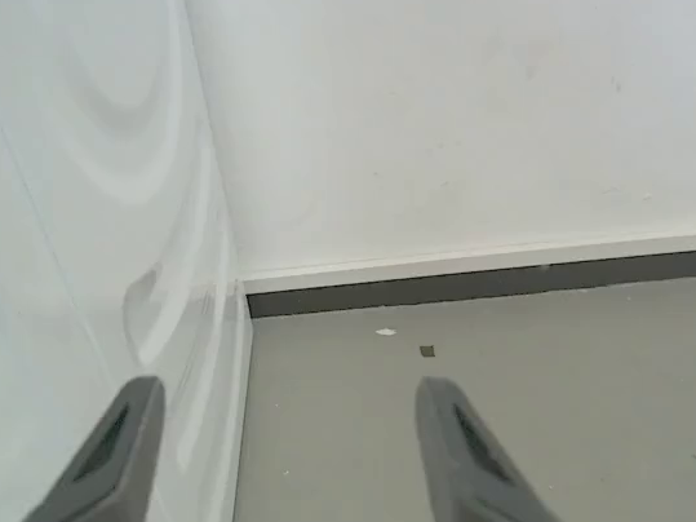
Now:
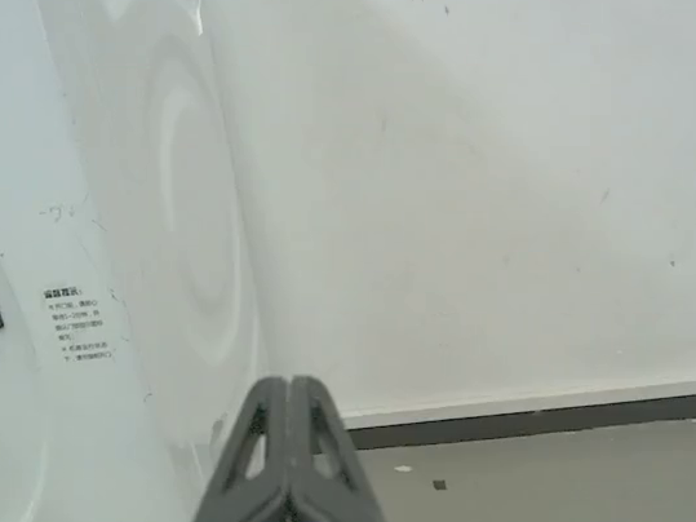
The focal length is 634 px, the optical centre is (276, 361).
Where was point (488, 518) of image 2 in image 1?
[482, 392]
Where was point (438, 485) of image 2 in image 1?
[425, 351]
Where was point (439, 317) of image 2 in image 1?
[438, 146]
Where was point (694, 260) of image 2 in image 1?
out of view
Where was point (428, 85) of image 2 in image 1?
out of view
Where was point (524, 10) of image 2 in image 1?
out of view
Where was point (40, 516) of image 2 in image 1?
out of view
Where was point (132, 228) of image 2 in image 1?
out of view
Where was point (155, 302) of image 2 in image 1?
out of view
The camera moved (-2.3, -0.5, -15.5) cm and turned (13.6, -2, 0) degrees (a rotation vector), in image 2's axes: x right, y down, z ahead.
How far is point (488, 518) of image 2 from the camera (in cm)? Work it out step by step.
Same point in image 1: (482, 392)
Lens distortion: small
Without the rotation = (482, 392) rotated by (-13.6, 2, 0) degrees = (516, 549)
Disparity in y = 549 - 518 = 31 px
Pixels from centre = 549 - 361 = 188 px
Depth = (focal length * move down - pixels from centre * move ahead) / disparity = (634 * (-0.5) - 188 * (-15.5)) / 31 = (-317 - (-2914)) / 31 = 2597 / 31 = 83.8 cm
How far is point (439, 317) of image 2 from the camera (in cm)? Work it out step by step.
Same point in image 1: (438, 146)
Lens distortion: small
Without the rotation = (438, 146) rotated by (-13.6, 2, 0) degrees = (453, 303)
Disparity in x = 453 - 439 = 14 px
Pixels from centre = 453 - 276 = 177 px
Depth = (focal length * move right - pixels from centre * move ahead) / disparity = (634 * (-2.3) - 177 * (-15.5)) / 14 = (-1458.2 - (-2743.5)) / 14 = 1285.3 / 14 = 91.8 cm
